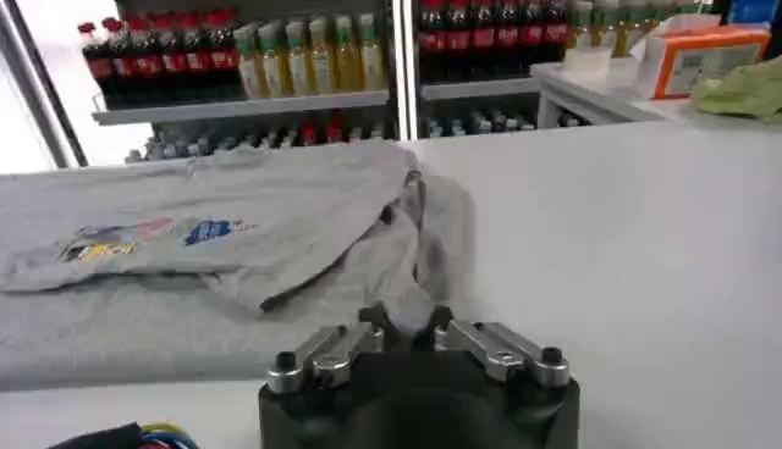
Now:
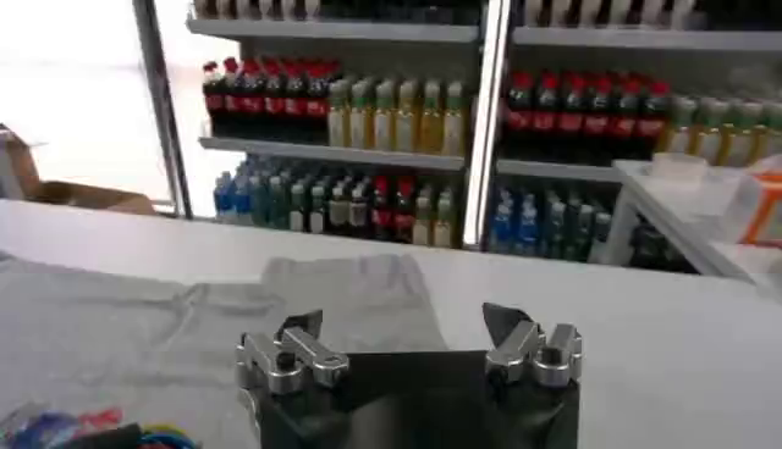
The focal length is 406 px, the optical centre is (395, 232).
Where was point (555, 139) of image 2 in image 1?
[472, 58]
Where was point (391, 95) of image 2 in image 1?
[302, 35]
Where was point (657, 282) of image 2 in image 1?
[595, 132]
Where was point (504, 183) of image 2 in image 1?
[429, 113]
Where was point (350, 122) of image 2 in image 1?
[264, 70]
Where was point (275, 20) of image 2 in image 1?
out of view
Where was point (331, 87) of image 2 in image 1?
[235, 34]
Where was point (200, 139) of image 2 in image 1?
[94, 114]
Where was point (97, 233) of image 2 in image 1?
out of view
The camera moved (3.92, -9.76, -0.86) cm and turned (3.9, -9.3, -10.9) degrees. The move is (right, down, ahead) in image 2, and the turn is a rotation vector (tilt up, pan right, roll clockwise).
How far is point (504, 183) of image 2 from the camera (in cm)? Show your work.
Same point in image 1: (429, 113)
Lens distortion: small
Corrected for the turn = (429, 113) rotated by (-3.9, 9.3, 10.9) degrees = (515, 154)
Parallax in y = 154 - 183 = -29 px
Pixels from centre = 154 - 232 = -78 px
Depth = (focal length × move down - pixels from centre × move ahead) / parallax = (406 × (-9.76) - (-78) × (-0.86)) / (-29) = (-3962.56 - 67.08) / (-29) = -4029.64 / (-29) = 139.0 cm
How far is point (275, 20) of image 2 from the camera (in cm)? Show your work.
Same point in image 1: out of view, so can't triangulate
Estimated depth ≈ 123.8 cm
